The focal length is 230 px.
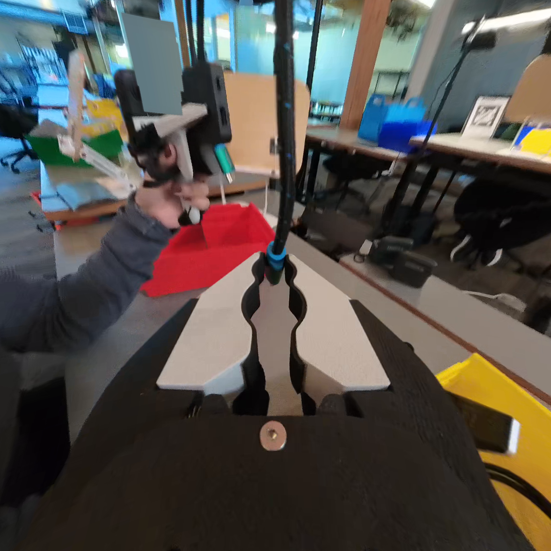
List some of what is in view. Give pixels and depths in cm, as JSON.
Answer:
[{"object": "green plug", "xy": [224, 162], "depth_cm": 24.1}, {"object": "yellow bin", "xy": [506, 396], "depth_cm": 27.7}, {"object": "grey table", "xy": [447, 310], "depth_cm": 50.6}]

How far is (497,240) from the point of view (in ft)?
5.66

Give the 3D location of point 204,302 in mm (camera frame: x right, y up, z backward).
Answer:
(-29, -11, -94)

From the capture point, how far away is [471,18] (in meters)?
2.65

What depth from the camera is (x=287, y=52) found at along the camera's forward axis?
0.226 feet

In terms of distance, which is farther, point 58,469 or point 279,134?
point 58,469

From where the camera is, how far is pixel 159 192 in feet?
0.99

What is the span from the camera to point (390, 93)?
136.38 inches

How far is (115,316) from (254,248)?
264 mm

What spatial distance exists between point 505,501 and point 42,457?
58.6 cm

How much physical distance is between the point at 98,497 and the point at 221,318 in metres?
0.05

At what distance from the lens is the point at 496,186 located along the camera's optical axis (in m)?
1.41

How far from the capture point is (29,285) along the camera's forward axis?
0.32 m

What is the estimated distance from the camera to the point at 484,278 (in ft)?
6.01

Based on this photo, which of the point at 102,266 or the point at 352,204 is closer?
the point at 102,266

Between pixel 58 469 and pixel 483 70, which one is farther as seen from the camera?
pixel 483 70

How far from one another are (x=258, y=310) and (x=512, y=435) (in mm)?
373

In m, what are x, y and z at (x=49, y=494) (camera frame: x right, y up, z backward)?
(-0.186, -0.180, -0.190)
